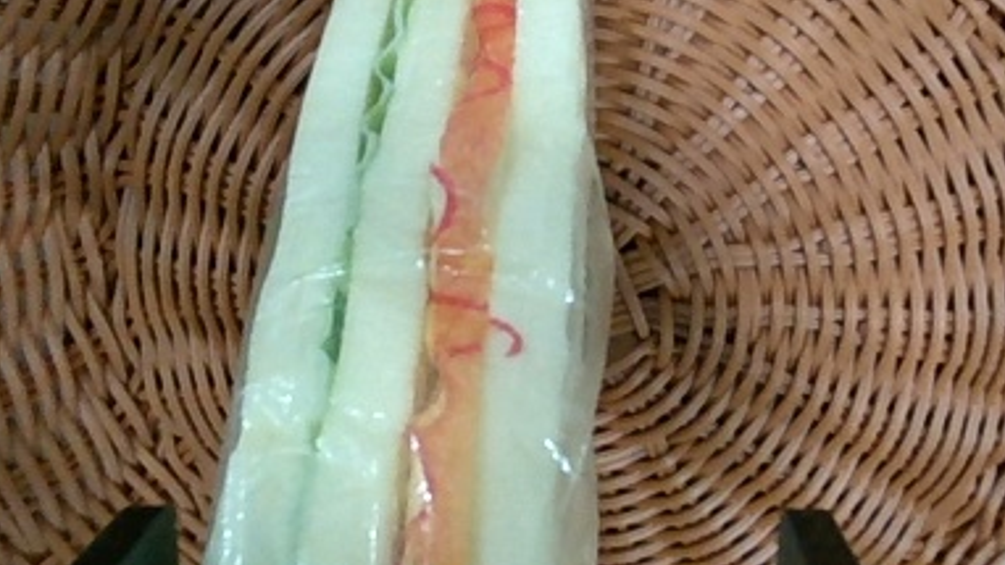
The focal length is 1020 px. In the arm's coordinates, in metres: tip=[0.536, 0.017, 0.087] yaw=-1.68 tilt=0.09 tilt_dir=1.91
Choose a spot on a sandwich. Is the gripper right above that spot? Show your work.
Sandwich: at (424, 395)
Spot straight below the gripper: (486, 523)
Gap right in the image: about -0.006 m
Gap up in the image: about 0.028 m
Image right, in the arm's axes = (cos(yaw), sin(yaw)) = (cos(-1.68), sin(-1.68)) = (-0.109, -0.994)
Image up, in the arm's axes = (-sin(yaw), cos(yaw)) = (0.994, -0.109)
Move = gap right * image right + gap up * image up = -0.006 * (-0.109, -0.994) + 0.028 * (0.994, -0.109) = (0.028, 0.003) m
Goal = tip + move = (0.536, 0.017) + (0.028, 0.003) = (0.564, 0.020) m
Length of the move = sqrt(0.028^2 + 0.003^2) = 0.028 m
Lined up (within 0.02 m)? 0.028 >= 0.02, so no
